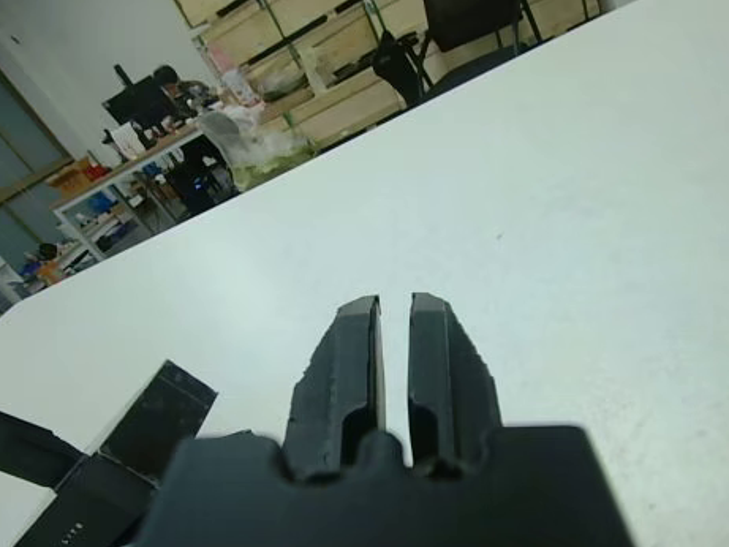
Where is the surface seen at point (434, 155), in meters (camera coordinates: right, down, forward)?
(0.065, -0.109, 0.448)

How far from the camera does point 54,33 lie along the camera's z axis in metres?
4.408

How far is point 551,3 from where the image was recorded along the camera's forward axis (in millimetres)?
2431

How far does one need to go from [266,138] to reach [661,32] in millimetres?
2427

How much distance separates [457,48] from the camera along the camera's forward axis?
2.381 m

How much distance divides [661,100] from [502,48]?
235.6cm

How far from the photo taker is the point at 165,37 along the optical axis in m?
4.061

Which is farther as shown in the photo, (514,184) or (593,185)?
(514,184)

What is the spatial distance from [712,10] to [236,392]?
1.635 feet

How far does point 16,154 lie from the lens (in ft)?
16.292

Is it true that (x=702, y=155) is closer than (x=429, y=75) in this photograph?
Yes

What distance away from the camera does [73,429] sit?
34.1 centimetres

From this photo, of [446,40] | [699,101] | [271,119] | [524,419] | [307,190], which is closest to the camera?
[524,419]

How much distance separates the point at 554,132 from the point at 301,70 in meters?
2.943

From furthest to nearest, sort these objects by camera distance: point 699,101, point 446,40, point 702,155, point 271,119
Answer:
1. point 271,119
2. point 446,40
3. point 699,101
4. point 702,155

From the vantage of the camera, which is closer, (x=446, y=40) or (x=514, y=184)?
(x=514, y=184)

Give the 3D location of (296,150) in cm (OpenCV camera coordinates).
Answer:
(-36.4, -65.7, 266.7)

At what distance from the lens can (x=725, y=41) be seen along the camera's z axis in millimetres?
344

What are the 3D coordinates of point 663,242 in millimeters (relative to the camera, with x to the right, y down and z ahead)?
(132, -14, 203)

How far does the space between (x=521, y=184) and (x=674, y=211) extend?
0.364 ft

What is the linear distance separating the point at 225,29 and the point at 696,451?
11.191 feet

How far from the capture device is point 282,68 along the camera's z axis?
10.048 feet

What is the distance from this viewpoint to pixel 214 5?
9.854 feet
